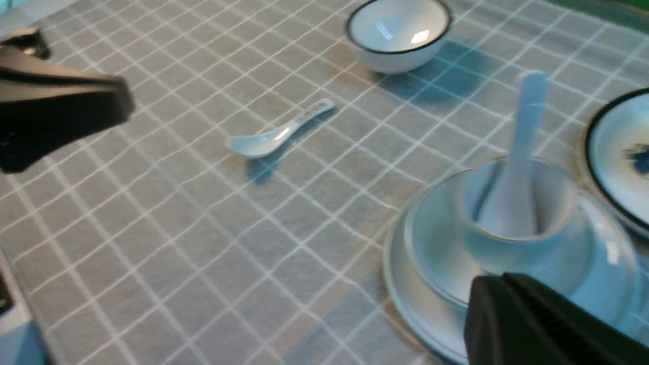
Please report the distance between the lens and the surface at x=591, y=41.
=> around 52.0 centimeters
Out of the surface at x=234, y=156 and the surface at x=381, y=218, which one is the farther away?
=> the surface at x=234, y=156
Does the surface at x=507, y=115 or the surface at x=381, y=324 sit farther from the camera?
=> the surface at x=507, y=115
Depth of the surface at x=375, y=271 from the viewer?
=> around 38.3 centimeters
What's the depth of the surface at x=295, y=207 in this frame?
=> around 43.6 centimeters
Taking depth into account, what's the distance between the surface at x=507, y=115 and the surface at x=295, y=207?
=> around 23.5 centimeters
